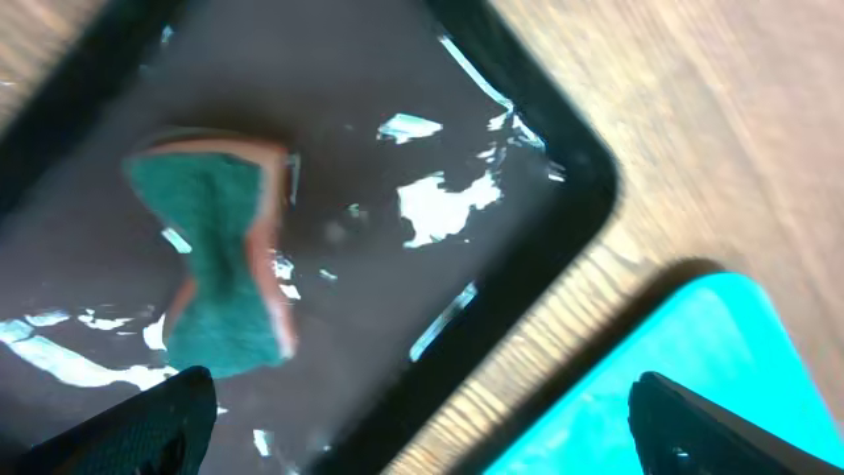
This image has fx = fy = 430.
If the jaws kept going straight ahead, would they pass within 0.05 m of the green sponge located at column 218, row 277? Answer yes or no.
No.

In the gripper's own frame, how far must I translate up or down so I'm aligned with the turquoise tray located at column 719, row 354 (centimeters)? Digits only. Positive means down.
12.5

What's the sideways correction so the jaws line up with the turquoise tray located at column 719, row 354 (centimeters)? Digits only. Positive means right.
20.2

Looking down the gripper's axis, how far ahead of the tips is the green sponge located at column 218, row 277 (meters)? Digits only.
0.071

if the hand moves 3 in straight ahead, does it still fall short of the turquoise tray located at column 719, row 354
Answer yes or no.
Yes.

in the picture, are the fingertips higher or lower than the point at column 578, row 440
Higher.

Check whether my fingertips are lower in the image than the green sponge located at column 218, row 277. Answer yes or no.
Yes.

